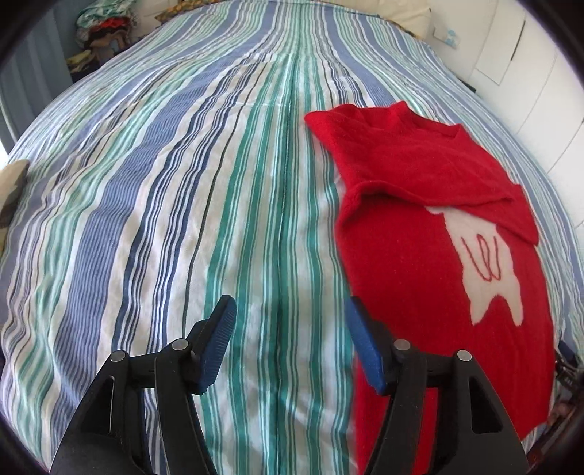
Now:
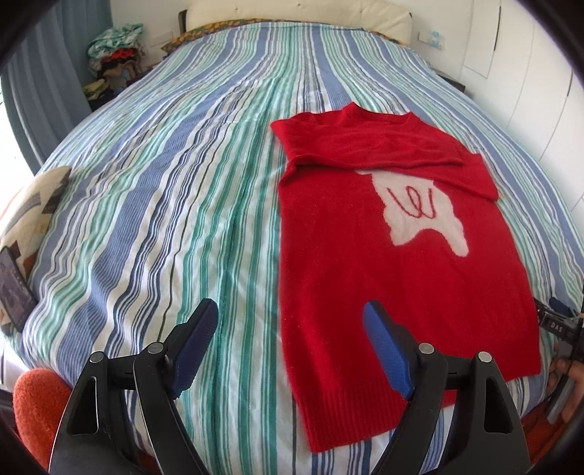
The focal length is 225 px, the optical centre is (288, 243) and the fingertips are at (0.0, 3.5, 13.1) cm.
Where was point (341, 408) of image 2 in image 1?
out of view
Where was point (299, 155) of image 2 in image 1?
[367, 181]
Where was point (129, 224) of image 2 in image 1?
[93, 277]
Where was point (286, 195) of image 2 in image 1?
[353, 252]
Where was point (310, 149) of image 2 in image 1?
[373, 169]
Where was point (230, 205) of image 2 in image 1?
[263, 265]
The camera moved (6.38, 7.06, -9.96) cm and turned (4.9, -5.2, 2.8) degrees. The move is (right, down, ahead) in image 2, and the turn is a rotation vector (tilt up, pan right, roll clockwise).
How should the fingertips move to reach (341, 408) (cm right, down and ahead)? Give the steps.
In image 1: out of view, so can't triangulate
Estimated depth: about 13.4 cm
Right of the camera: about 4.1 cm
Down from the camera: about 12.6 cm
Offset = (right, down, depth) - fingertips = (4.1, 12.6, 13.4) - (0.0, 3.5, 13.1) = (4.1, 9.1, 0.3) cm
If I closed now, would that point be between the fingertips? no
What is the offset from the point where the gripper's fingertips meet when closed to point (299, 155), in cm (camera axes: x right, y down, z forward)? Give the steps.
In image 1: (367, 181)
Lens distortion: small
With the camera's turn undone = (367, 181) rotated by (-4.9, 5.2, -2.8) degrees = (386, 195)
Disparity in x = 386 - 299 = 87 px
Pixels from centre = 386 - 288 = 98 px
Depth = (focal length * move right - pixels from centre * move ahead) / disparity = (225 * 6.38 - 98 * (-9.96)) / 87 = (1435.5 - (-976.08)) / 87 = 2411.58 / 87 = 27.7 cm
Right of the camera: about 1.3 cm
Down from the camera: about -11.4 cm
Offset = (right, down, depth) - fingertips = (1.3, -11.4, 27.7) - (0.0, 3.5, 13.1) = (1.3, -14.9, 14.6) cm
If I closed now, would that point be between the fingertips? no
